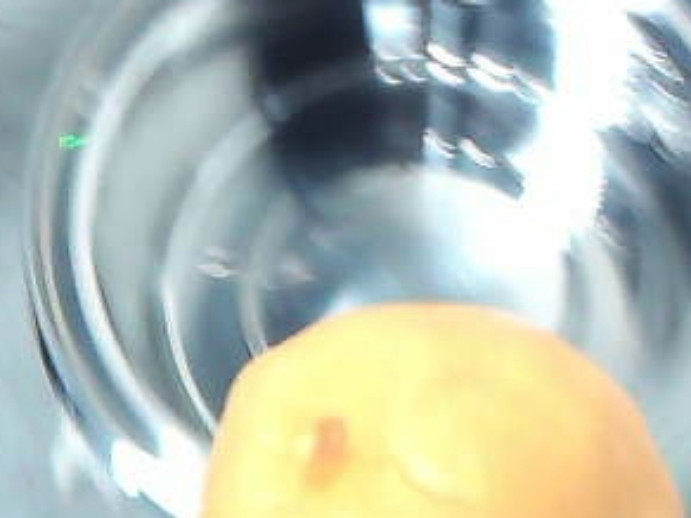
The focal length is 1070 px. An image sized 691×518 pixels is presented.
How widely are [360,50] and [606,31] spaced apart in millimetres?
96

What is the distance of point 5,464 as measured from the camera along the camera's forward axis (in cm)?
45.1

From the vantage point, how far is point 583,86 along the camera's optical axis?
15.21 inches

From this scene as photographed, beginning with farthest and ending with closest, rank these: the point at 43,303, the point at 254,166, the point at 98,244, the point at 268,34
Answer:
the point at 254,166, the point at 268,34, the point at 98,244, the point at 43,303

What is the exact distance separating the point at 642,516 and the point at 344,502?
27mm

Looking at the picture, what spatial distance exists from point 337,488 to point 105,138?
29.3cm

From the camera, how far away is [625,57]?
1.190ft

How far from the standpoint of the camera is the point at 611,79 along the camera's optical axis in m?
0.373

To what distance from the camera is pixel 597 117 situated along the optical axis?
15.35 inches

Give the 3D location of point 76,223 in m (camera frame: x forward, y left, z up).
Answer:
(0.354, 0.086, 0.011)

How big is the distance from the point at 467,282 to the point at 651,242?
3.61 inches

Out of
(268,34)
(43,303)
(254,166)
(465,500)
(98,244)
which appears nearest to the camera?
(465,500)

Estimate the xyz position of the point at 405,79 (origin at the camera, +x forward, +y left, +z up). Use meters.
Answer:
(0.424, -0.024, 0.069)

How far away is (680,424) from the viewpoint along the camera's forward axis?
0.308 meters

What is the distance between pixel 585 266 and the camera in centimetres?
42.9

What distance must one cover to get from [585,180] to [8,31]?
28.2cm

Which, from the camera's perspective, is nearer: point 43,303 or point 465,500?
point 465,500

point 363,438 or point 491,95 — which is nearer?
point 363,438

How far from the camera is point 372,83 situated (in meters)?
0.426

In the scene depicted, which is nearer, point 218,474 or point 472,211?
point 218,474

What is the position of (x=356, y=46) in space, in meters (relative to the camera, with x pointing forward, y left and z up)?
(0.413, -0.004, 0.079)

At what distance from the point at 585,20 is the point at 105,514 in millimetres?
269

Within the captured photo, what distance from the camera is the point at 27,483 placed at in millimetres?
448
